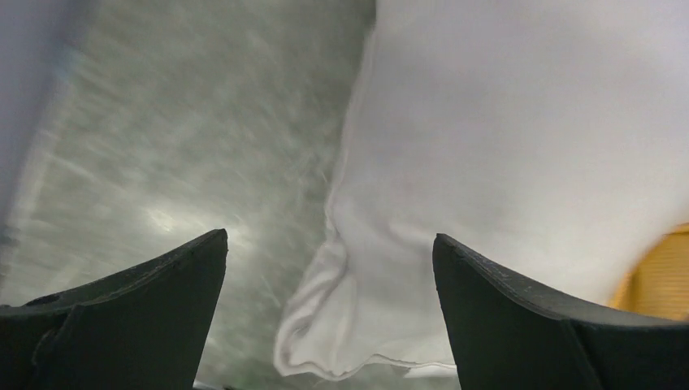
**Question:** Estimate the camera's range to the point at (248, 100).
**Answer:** 0.344 m

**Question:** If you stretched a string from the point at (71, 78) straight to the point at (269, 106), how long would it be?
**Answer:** 0.179 m

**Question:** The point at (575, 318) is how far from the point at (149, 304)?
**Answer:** 0.096 m

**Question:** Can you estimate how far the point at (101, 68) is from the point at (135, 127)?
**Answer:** 0.058 m

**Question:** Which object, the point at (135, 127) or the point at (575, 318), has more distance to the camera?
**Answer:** the point at (135, 127)

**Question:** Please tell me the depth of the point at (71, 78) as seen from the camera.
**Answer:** 0.317 m

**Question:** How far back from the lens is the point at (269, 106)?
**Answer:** 0.348 m

